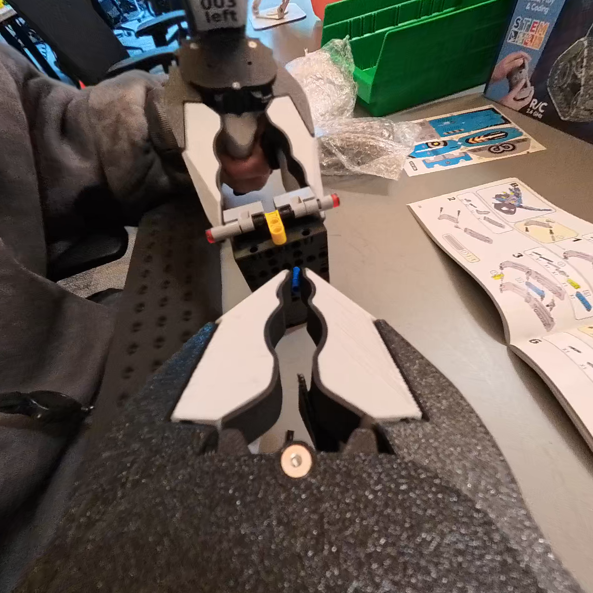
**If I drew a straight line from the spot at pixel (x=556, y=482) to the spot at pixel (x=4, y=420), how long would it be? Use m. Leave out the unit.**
0.353

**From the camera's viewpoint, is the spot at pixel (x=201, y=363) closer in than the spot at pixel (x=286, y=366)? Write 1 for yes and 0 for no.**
1

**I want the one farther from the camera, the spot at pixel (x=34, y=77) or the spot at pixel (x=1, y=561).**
spot at pixel (x=34, y=77)

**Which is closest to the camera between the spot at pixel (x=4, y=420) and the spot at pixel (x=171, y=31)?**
spot at pixel (x=4, y=420)

